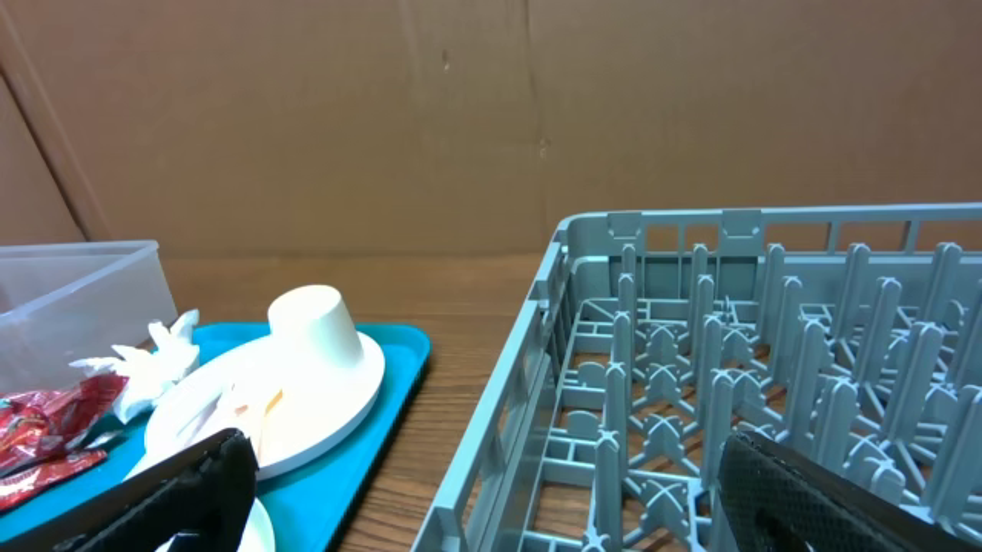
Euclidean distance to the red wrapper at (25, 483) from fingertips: 44 cm.
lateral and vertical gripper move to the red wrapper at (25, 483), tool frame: Left: 33 cm, down: 21 cm.
